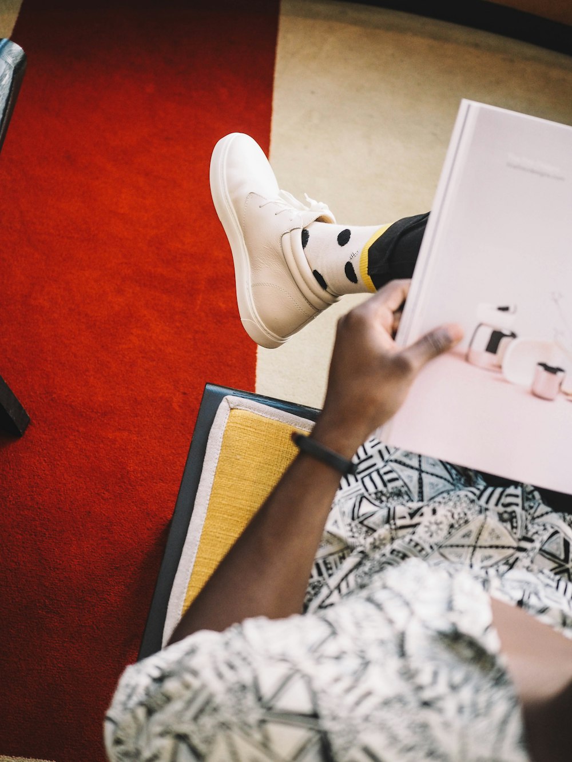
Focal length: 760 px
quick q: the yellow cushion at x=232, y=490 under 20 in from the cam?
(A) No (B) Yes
A
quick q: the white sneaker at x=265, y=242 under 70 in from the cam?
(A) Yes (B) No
A
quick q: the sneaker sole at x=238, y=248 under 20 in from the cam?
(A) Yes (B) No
B
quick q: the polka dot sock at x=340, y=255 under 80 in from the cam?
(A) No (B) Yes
B
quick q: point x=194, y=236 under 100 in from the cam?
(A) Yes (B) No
A
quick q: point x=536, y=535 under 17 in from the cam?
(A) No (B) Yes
A
